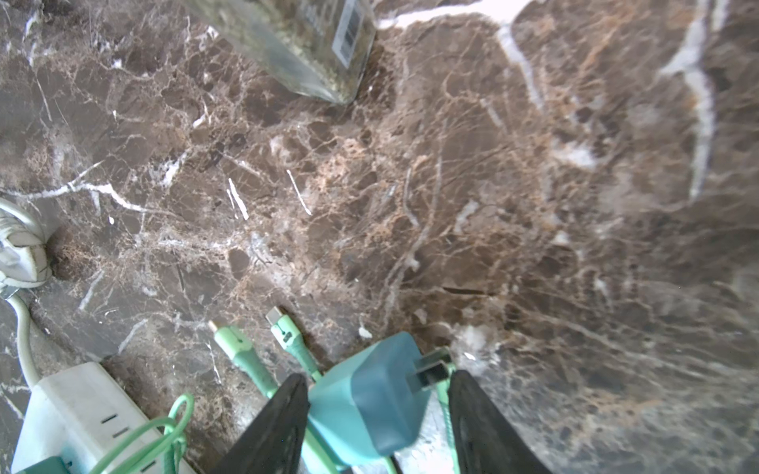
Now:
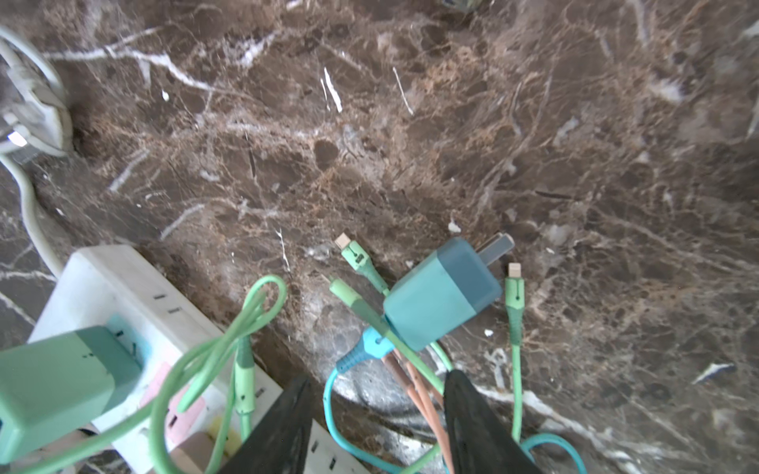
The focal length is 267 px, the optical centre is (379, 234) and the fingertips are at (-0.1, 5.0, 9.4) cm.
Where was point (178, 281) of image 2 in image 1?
[134, 394]
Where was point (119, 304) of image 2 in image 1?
[67, 435]
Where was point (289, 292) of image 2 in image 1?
[222, 406]
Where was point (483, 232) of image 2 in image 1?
[394, 335]
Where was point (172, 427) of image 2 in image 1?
out of view
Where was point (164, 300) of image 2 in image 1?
[112, 422]
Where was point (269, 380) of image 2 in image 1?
out of view
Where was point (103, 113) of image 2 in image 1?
[70, 241]
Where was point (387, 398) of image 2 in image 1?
out of view
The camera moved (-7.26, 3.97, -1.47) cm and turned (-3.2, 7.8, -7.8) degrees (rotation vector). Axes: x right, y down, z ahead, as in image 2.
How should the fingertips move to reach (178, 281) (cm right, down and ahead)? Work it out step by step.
Match in image 1: (134, 394)
Lens distortion: small
Without the rotation = (134, 394) rotated by (3.2, -7.8, 7.8) degrees = (44, 356)
Shift in x = 44 - 178 = -134 px
Pixels from centre = 44 - 379 = -335 px
Depth = (focal length * move right - pixels from centre * move ahead) / shift = (267 * (-7.26) - (-335) * (-1.47)) / (-134) = (-1938.42 - 492.45) / (-134) = -2430.87 / (-134) = 18.1 cm
Right of the camera: about -13.7 cm
Down from the camera: about 3.0 cm
From the fingertips = (right, down, depth) - fingertips = (-13.7, 3.0, 18.1) - (-0.1, 5.0, 9.4) = (-13.6, -2.0, 8.7) cm
Between the fingers? no
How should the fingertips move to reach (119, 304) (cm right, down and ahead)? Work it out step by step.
Match in image 1: (67, 435)
Lens distortion: small
Without the rotation = (67, 435) rotated by (3.2, -7.8, 7.8) degrees = (-50, 397)
Shift in x = -50 - 119 = -169 px
Pixels from centre = -50 - 379 = -429 px
Depth = (focal length * move right - pixels from centre * move ahead) / shift = (267 * (-7.26) - (-429) * (-1.47)) / (-169) = (-1938.42 - 630.63) / (-169) = -2569.05 / (-169) = 15.2 cm
Right of the camera: about -14.9 cm
Down from the camera: about 3.8 cm
From the fingertips = (right, down, depth) - fingertips = (-14.9, 3.8, 15.2) - (-0.1, 5.0, 9.4) = (-14.8, -1.2, 5.8) cm
Between the fingers? no
